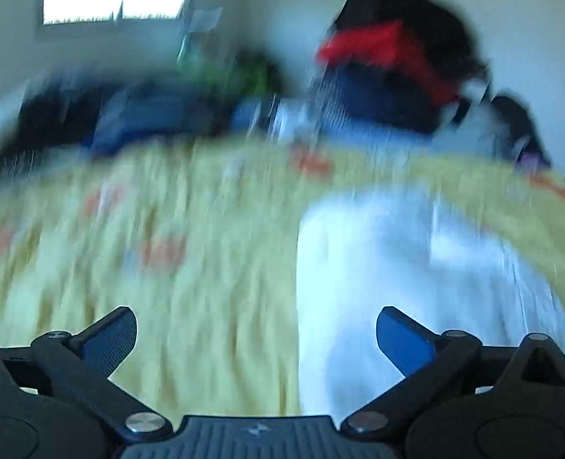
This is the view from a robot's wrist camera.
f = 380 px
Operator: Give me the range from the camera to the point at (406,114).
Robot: 1.560 metres
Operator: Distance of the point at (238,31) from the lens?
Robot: 2.606 metres
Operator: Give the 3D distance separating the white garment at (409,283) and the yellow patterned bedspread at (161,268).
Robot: 0.260 metres
